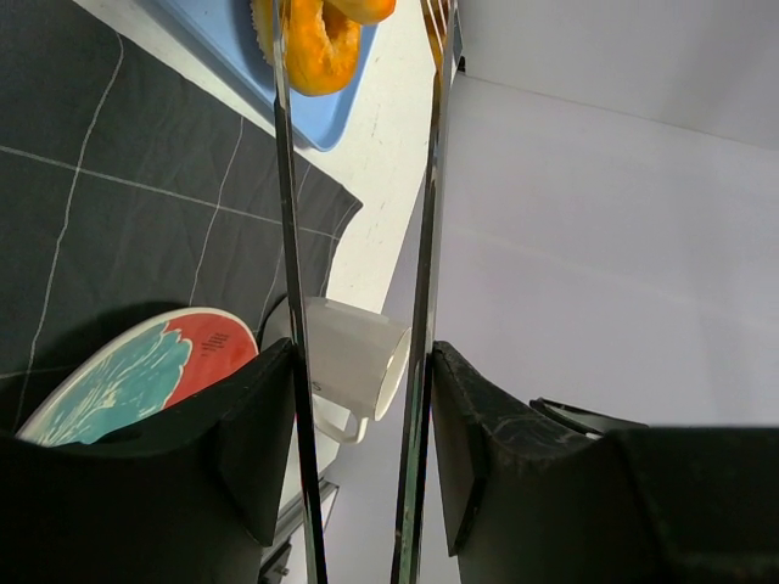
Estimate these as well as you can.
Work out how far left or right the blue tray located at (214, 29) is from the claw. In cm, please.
Left by 7.8 cm.

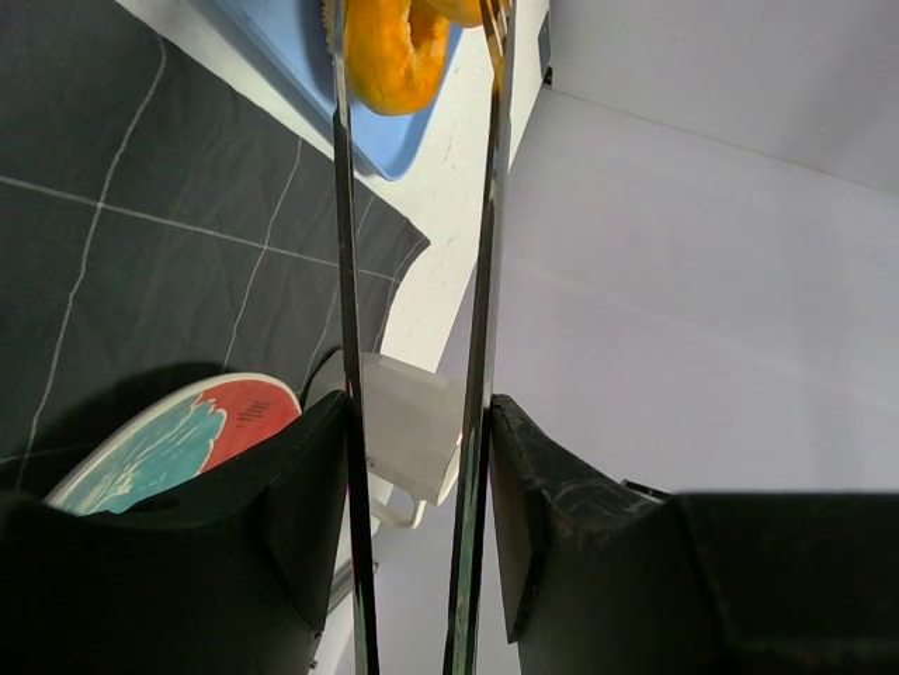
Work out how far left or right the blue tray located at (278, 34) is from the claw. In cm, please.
Left by 5.9 cm.

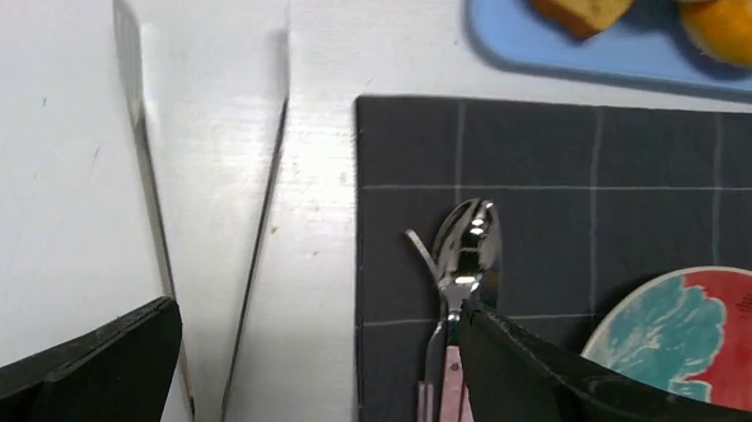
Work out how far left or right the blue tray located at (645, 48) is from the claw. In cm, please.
Right by 22.0 cm.

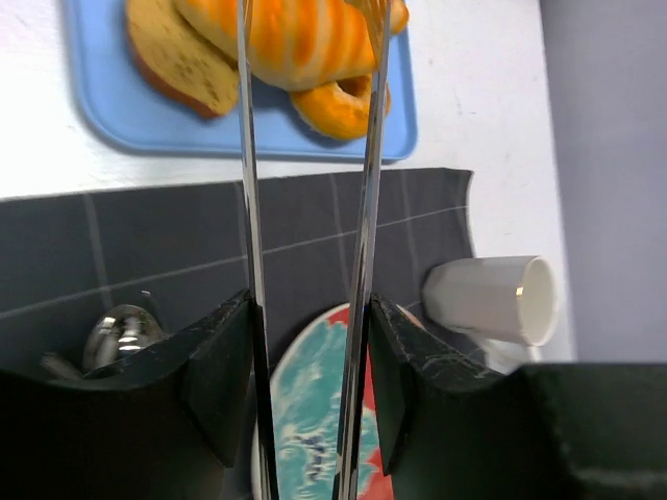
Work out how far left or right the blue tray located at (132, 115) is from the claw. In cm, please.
Left by 11.7 cm.

